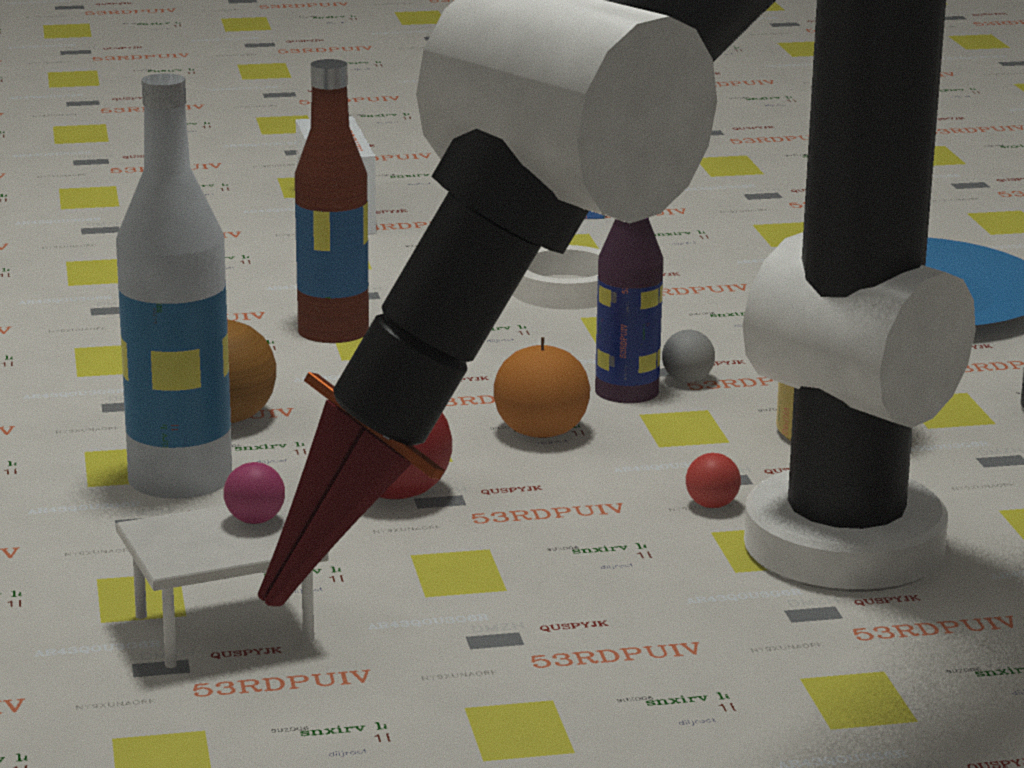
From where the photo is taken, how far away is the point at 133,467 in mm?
1847

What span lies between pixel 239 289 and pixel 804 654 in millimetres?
785

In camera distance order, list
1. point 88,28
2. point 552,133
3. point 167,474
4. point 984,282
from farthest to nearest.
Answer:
point 88,28 > point 984,282 > point 167,474 > point 552,133

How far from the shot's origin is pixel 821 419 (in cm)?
170.4

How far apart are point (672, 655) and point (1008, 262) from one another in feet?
2.592

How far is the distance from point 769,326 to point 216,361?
0.401 m

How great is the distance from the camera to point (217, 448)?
6.042 ft

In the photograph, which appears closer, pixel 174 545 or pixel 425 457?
pixel 425 457

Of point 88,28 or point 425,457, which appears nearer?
point 425,457

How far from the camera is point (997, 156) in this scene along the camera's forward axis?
8.620 feet

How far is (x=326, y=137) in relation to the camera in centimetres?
206.9

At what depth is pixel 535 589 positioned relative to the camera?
5.620 ft

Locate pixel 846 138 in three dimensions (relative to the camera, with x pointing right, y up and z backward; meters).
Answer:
(0.213, 0.156, -1.627)

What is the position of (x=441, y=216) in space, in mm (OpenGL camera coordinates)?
(-37, 87, -1322)

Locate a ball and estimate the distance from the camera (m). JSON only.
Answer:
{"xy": [254, 492], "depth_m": 1.626}

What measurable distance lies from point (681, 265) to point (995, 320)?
30.8cm

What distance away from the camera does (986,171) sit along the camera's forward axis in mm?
2580

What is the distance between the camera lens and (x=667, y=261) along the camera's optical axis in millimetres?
2320
